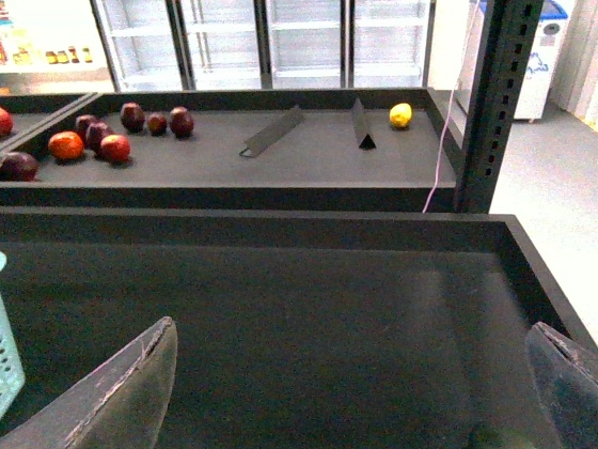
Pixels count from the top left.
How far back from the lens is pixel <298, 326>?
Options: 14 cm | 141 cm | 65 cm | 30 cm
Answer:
65 cm
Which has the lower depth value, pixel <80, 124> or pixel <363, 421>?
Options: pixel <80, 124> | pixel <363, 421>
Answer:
pixel <363, 421>
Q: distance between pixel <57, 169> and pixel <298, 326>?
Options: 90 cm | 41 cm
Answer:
90 cm
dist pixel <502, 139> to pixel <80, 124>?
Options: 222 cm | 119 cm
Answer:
119 cm
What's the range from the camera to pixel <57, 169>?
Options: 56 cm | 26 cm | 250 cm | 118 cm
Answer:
118 cm
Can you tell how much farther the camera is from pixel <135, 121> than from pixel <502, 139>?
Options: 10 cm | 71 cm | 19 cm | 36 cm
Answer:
71 cm
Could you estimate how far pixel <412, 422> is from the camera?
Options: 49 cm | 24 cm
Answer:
49 cm
